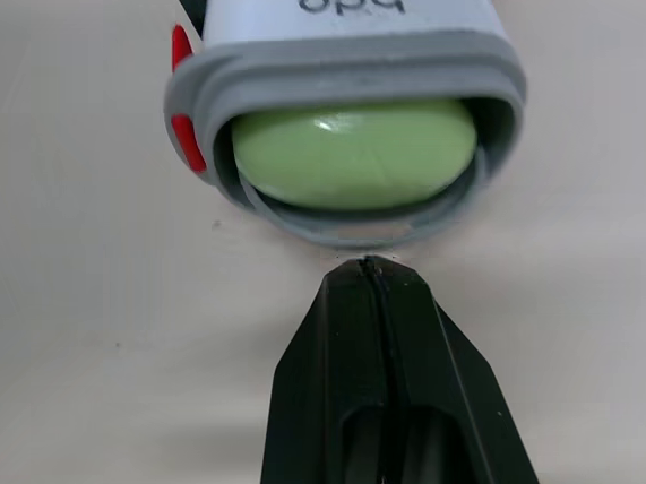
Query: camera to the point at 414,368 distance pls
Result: Looks like 0.061 m.
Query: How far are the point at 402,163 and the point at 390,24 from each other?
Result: I get 0.025 m.
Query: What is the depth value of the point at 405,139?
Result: It's roughly 0.077 m from the lens.
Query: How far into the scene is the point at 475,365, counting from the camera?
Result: About 0.064 m from the camera.
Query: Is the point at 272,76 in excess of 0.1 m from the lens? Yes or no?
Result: no
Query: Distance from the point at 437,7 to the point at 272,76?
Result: I get 0.033 m.
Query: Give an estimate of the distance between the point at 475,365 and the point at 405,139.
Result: Just about 0.039 m.
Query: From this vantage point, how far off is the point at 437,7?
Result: The point at 437,7 sits about 0.079 m away.
